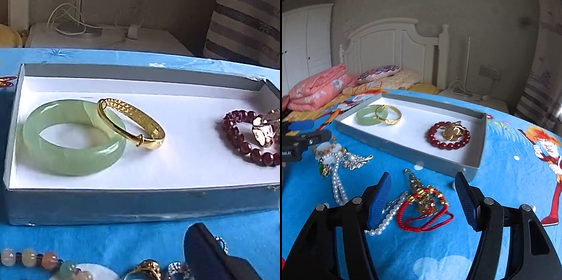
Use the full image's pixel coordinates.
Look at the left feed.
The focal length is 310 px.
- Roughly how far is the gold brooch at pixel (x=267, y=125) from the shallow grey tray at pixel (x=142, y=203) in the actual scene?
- About 177 mm
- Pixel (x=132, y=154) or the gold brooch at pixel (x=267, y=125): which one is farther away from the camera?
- The gold brooch at pixel (x=267, y=125)
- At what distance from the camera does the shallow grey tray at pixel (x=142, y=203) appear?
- About 178 mm
